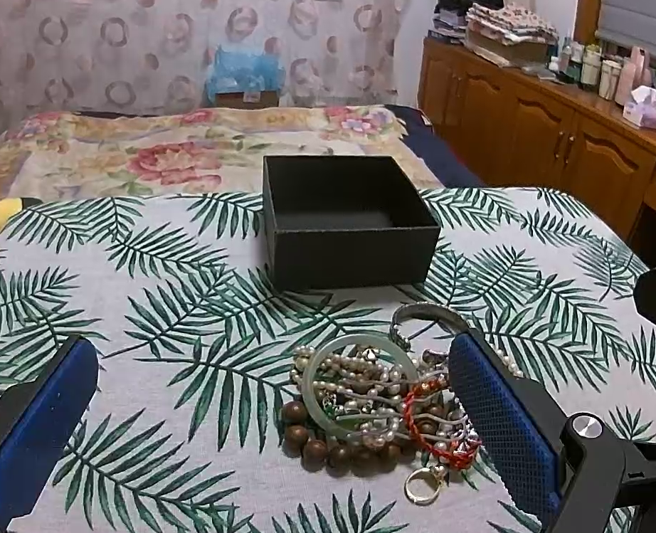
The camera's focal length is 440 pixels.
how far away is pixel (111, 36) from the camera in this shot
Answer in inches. 66in
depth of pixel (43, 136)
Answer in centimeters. 112cm
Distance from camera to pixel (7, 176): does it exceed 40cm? Yep
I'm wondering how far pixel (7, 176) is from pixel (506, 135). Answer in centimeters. 180cm
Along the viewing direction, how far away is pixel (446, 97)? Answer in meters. 2.07m
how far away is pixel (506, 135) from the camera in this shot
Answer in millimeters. 1684mm
